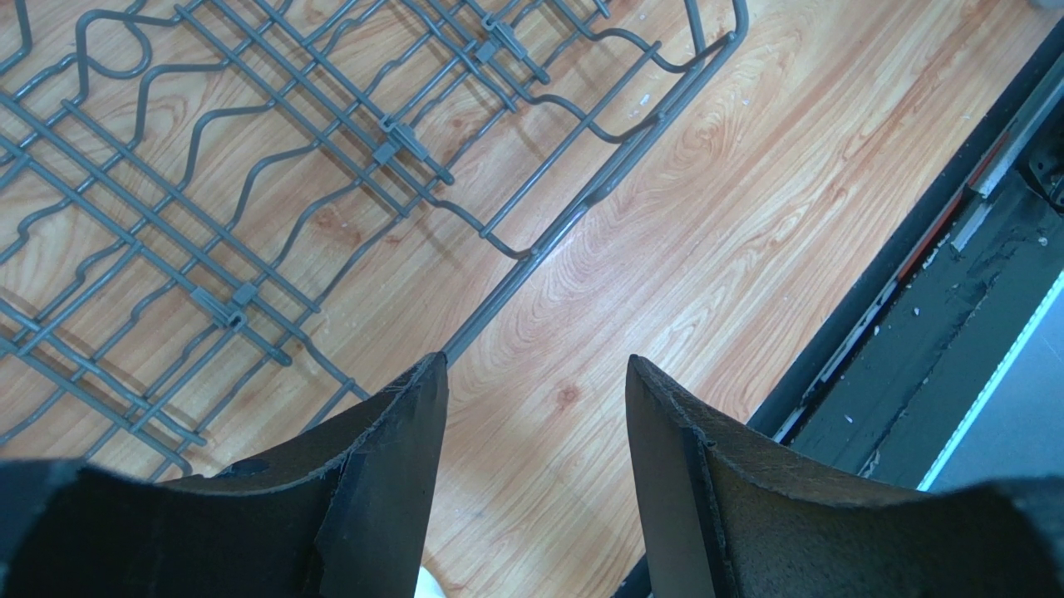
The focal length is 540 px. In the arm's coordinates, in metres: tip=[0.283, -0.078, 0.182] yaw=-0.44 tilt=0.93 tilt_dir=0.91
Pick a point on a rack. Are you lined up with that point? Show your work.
Rack: at (496, 61)
Where the gripper would land if it went straight down: (457, 342)
Offset right in the picture ≈ 0.020 m
Offset up in the picture ≈ 0.164 m
Picture right, in the arm's axes = (cos(yaw), sin(yaw)) = (cos(-0.44), sin(-0.44)) = (0.905, -0.426)
Picture up, in the arm's axes = (-sin(yaw), cos(yaw)) = (0.426, 0.905)
Move = offset right · picture right + offset up · picture up = 0.020 · (0.905, -0.426) + 0.164 · (0.426, 0.905) = (0.088, 0.140) m
Target = tip + move = (0.283, -0.078) + (0.088, 0.140) = (0.371, 0.062) m
Distance to move = √(0.088² + 0.140²) = 0.165 m
Lined up (within 0.02 m)? 0.165 ≥ 0.02, so no
